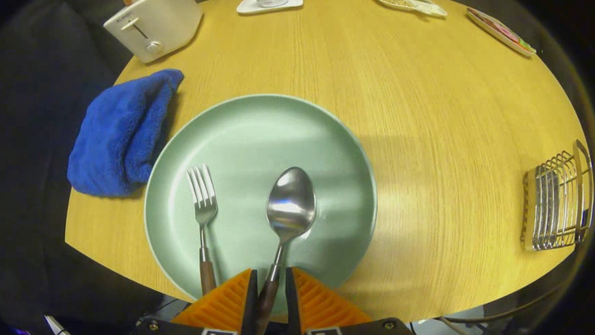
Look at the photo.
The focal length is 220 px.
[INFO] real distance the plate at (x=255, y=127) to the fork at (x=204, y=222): 11.2cm
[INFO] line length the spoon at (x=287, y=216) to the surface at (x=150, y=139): 17.4cm
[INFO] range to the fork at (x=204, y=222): 17.6cm
